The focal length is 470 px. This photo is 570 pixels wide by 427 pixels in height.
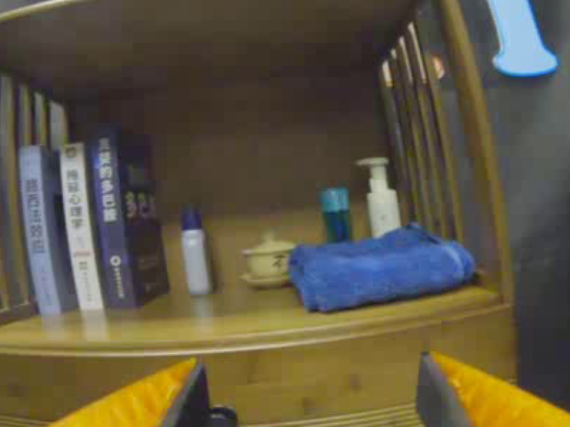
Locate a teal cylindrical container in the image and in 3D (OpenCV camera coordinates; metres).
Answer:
(336, 214), at (0.074, 0.003, 0.672)

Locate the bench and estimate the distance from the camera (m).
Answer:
[190, 319], 0.477 m

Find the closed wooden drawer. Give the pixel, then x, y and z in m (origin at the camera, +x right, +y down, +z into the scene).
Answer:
(305,397), at (0.015, 0.183, 0.376)

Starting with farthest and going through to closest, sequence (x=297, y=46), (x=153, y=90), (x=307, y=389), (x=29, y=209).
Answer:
1. (x=153, y=90)
2. (x=297, y=46)
3. (x=29, y=209)
4. (x=307, y=389)

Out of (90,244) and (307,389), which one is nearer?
(307,389)

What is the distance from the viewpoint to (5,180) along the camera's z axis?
1.756 feet

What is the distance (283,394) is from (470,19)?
87.6 cm

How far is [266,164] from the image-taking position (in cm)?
76.3

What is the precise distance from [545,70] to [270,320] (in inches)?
32.81

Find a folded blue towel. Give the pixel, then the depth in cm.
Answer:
[379,267], 44.7 cm

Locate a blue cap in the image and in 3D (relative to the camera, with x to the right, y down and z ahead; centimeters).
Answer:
(193, 223), at (-13.1, 1.7, 66.3)

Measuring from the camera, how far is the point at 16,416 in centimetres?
37.1

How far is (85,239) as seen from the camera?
584 millimetres

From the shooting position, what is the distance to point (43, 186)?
1.859 feet

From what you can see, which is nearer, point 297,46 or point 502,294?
point 502,294

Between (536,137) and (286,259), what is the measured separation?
60.1cm

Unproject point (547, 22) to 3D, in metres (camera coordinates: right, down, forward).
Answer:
(0.588, -0.489, 0.848)

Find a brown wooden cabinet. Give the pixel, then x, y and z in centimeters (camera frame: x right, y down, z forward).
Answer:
(247,369), at (-3.3, 15.1, 37.6)

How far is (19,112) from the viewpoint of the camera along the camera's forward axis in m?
0.571

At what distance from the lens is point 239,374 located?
0.376 meters

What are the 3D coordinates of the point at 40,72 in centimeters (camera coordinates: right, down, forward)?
(-35.0, -22.2, 57.0)

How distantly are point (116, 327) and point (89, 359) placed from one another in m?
0.086

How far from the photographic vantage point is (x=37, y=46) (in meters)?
0.490
